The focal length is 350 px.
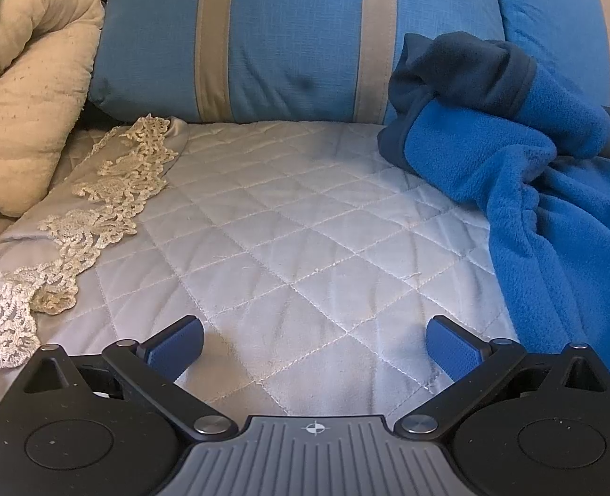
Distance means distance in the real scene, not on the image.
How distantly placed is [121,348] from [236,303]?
0.071 meters

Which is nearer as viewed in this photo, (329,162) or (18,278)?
(18,278)

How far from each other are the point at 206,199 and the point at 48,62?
0.850ft

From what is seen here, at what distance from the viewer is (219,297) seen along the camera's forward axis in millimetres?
159

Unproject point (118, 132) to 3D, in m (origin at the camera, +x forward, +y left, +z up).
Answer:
(0.368, 0.230, 0.141)

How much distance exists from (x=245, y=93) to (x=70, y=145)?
22.9cm

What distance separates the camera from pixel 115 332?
0.446 ft

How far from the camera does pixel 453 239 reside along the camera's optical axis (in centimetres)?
19.3

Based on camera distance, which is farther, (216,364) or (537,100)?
(537,100)

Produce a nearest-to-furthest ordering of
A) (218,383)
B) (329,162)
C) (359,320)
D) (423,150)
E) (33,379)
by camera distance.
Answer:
(33,379), (218,383), (359,320), (423,150), (329,162)

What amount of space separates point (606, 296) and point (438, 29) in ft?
1.109

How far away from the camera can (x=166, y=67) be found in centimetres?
34.2

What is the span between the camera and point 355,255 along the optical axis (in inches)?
7.27

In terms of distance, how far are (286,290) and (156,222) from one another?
0.110 meters

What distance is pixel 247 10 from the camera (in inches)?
12.69

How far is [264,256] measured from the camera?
0.187m

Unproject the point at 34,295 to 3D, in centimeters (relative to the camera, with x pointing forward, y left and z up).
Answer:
(14.1, 14.3, -2.5)

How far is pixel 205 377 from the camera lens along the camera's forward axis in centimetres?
12.4

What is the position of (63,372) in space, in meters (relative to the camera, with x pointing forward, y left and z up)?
(0.069, 0.062, -0.032)

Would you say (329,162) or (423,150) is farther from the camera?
(329,162)

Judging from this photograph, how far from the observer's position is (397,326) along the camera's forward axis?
0.142 meters

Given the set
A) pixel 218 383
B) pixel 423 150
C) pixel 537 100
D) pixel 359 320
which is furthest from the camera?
pixel 423 150

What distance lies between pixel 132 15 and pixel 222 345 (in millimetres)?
416
